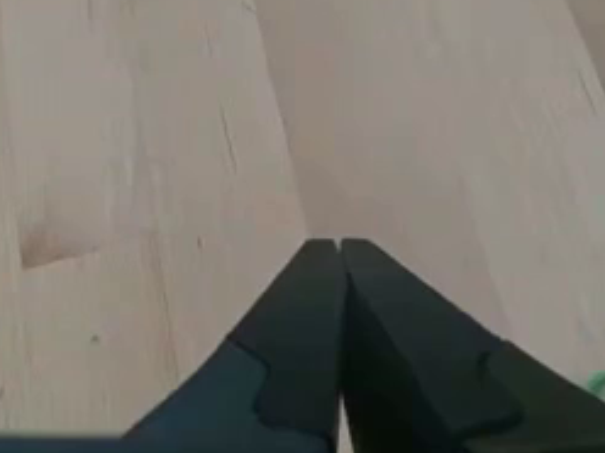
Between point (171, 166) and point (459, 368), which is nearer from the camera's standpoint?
point (459, 368)

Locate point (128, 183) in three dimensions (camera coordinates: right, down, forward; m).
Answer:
(-0.057, -0.014, 0.256)

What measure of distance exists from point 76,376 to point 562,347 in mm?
140

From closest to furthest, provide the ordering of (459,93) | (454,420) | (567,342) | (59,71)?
(454,420) → (567,342) → (459,93) → (59,71)

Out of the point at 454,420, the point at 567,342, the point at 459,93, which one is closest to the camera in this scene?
the point at 454,420

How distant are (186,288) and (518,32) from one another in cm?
12.7

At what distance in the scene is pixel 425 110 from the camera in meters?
0.241

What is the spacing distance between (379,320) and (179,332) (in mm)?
163

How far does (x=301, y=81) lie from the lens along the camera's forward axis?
0.828ft

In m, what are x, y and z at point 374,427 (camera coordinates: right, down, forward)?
(0.008, 0.022, 0.091)

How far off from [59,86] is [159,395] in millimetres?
114

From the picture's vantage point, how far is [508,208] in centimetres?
22.8

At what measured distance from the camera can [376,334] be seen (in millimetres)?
85

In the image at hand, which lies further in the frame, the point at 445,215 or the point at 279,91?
the point at 279,91

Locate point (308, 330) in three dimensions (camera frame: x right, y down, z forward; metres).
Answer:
(0.000, 0.010, 0.079)

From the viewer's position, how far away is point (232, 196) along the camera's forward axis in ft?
0.809

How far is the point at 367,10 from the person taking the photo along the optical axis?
0.254m

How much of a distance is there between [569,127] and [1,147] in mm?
186

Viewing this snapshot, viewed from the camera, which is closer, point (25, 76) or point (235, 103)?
point (235, 103)

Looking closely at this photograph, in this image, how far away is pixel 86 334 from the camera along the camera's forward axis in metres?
0.244

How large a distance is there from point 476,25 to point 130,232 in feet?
0.414

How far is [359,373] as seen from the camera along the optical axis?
0.094m

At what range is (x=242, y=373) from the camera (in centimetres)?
6.9
